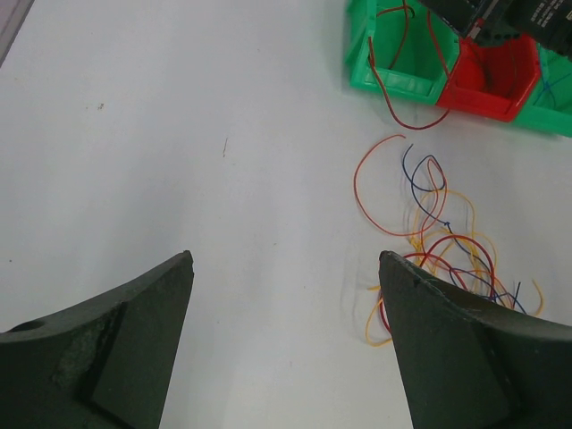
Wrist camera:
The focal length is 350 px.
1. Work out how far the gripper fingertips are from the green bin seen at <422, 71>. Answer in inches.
~17.2 in
